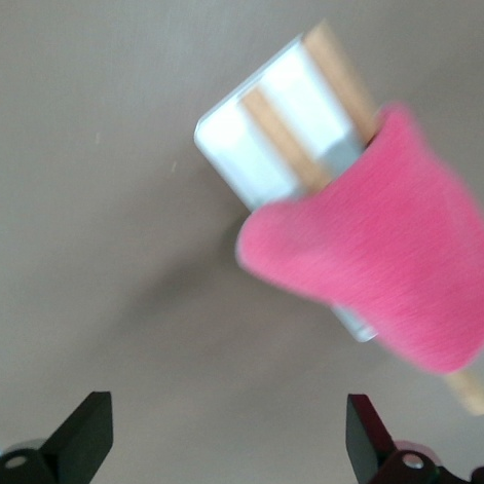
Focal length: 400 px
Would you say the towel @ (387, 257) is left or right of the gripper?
Right.

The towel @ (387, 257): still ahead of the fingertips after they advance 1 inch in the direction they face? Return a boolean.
True

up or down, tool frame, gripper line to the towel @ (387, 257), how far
Up 2.2 inches.

